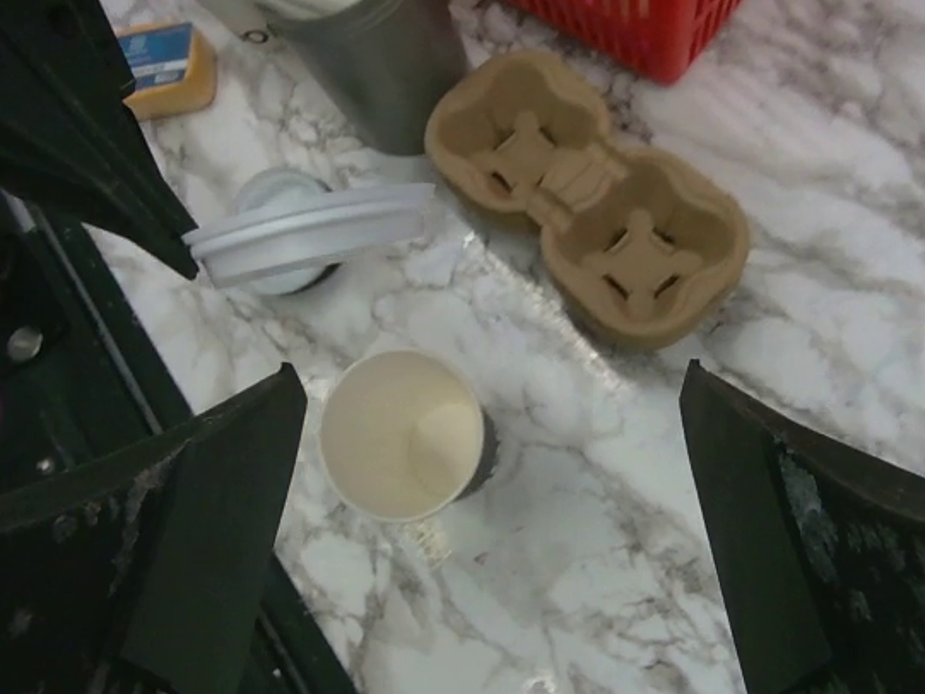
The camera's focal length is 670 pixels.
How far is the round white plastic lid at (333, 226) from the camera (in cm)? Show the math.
True size ≈ 7.6 cm
Edges: (191, 253), (423, 209)
Apparent size = √((423 − 191)² + (253 − 209)²) = 236 px
Distance = focal length × true size / apparent size = 670 × 7.6 / 236 = 21.6 cm
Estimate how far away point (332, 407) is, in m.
0.36
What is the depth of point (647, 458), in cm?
41.7
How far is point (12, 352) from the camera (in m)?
0.53
